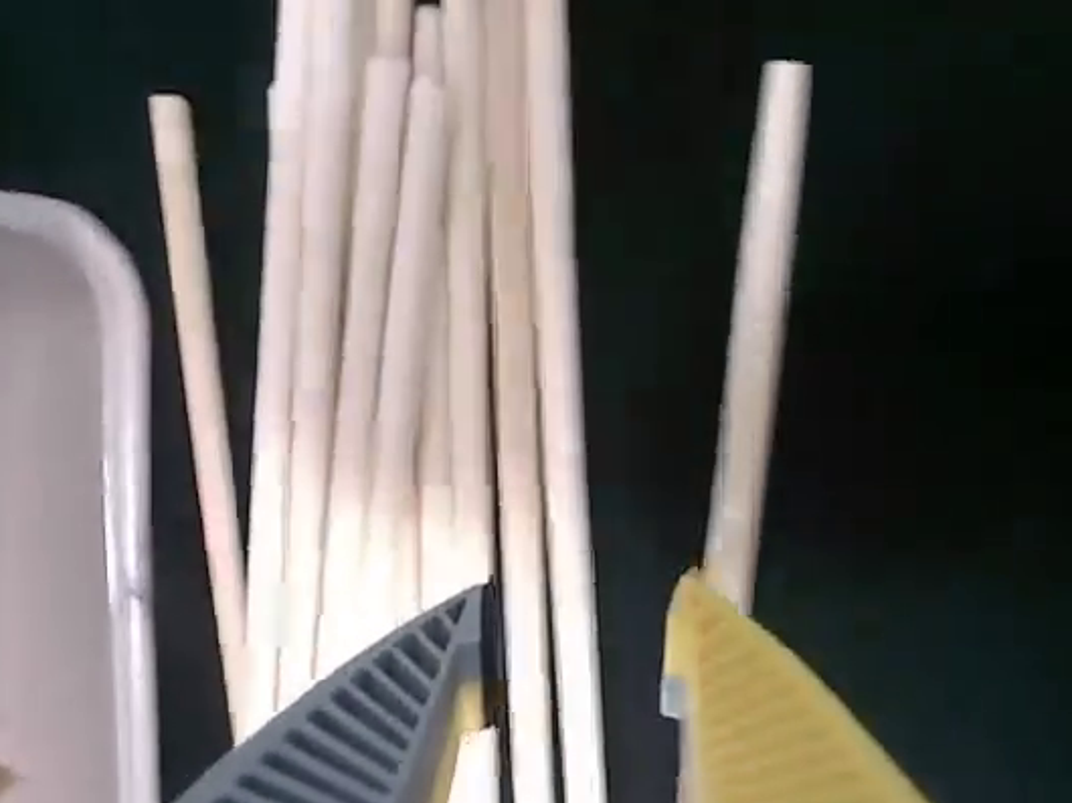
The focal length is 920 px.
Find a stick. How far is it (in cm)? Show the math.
Location: (170, 120)
Endpoints: (167, 96), (244, 720)
Size in pixels = √((244 − 167)² + (720 − 96)²) = 629 px
Physical size ≈ 10.6 cm
Depth = focal length × physical size ÷ size in pixels = 920 × 10.6 ÷ 629 = 15.5 cm
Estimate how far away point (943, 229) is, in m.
0.120
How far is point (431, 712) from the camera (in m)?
0.105
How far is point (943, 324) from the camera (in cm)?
12.3
